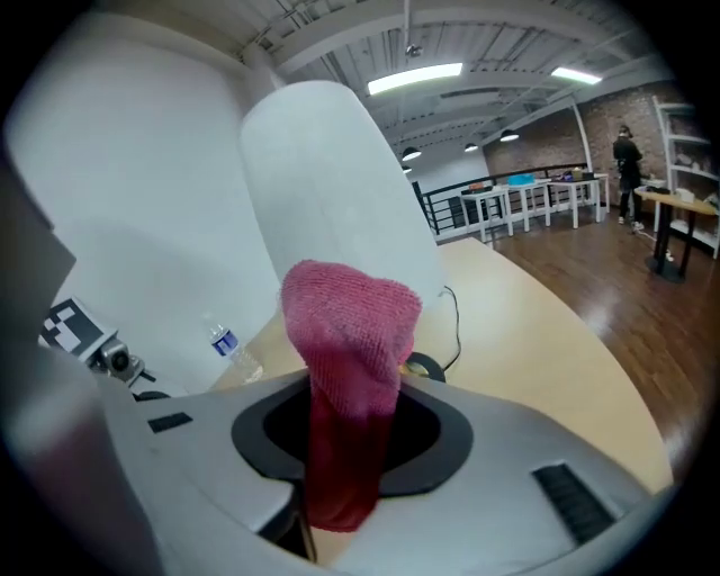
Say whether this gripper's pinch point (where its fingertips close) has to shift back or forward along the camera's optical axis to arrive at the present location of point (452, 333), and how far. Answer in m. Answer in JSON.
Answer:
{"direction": "forward", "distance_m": 0.217}

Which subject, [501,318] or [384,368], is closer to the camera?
[384,368]

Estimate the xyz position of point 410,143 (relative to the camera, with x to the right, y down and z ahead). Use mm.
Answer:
(1630, -4185, 4028)

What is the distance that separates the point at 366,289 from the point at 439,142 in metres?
6.23

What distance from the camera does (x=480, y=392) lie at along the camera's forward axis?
7.79 inches

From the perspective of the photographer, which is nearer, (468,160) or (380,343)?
(380,343)

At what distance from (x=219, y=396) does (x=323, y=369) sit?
4.8 cm

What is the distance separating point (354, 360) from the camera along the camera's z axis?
0.06 m

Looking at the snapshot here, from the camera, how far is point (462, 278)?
0.48 meters

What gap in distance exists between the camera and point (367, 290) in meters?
0.07

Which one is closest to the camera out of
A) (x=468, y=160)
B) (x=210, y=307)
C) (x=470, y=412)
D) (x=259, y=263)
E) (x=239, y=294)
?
(x=470, y=412)

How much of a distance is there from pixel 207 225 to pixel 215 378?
0.61 m

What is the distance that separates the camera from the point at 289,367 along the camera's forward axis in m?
0.42

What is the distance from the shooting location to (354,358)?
2.45 inches

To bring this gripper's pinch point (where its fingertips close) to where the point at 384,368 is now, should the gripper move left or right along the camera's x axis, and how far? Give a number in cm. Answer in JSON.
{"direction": "right", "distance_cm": 1.9}

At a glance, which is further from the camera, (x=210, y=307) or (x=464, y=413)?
(x=210, y=307)

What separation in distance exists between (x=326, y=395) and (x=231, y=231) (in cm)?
89.2

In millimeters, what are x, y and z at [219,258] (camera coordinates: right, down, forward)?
(-572, -113, 605)

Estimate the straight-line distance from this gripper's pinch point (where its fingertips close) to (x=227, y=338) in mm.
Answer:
418

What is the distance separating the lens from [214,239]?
592 mm

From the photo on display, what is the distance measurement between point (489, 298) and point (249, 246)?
0.98 m

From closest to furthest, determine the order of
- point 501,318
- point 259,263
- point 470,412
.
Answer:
point 470,412, point 501,318, point 259,263

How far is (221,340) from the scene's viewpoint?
0.35 meters

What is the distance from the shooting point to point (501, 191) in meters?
1.91

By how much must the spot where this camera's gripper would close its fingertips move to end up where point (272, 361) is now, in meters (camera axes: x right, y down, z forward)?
(-0.247, 0.185, 0.364)

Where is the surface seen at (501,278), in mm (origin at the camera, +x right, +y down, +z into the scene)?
(414, -18, 393)

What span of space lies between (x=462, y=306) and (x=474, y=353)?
0.15 metres
